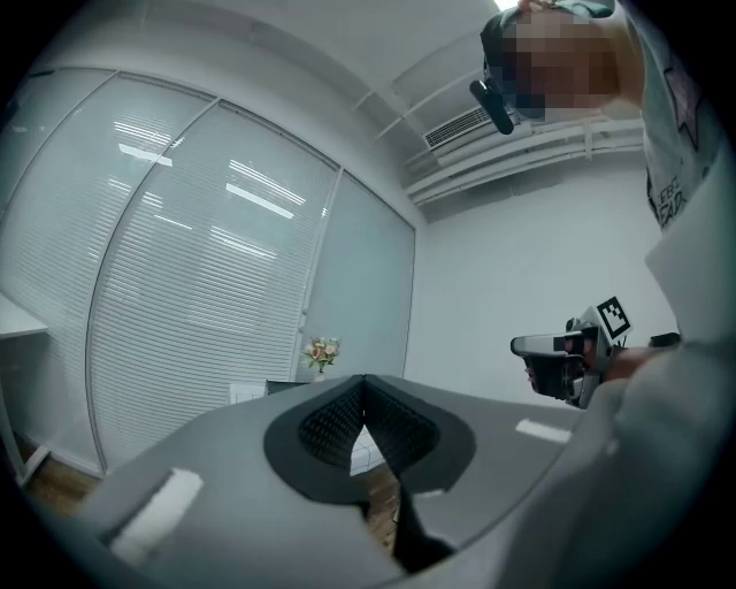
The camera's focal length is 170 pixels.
The spot at (408,155) is at a depth of 80.8 inches.
As the crow flies, the spot at (220,303) to the spot at (242,238) is 13.7 inches.
The camera sees the spot at (468,289) at a depth of 63.2 inches.
From the lens, the spot at (217,349) is about 25.7 inches away.
The spot at (242,238) has a depth from the camera of 30.4 inches.
Going straight from the spot at (254,385) to the spot at (217,349) covers 10.3 inches.
In camera coordinates, the spot at (220,303) has a depth of 27.0 inches.
From where the picture was taken, the spot at (254,385) is about 29.0 inches away.
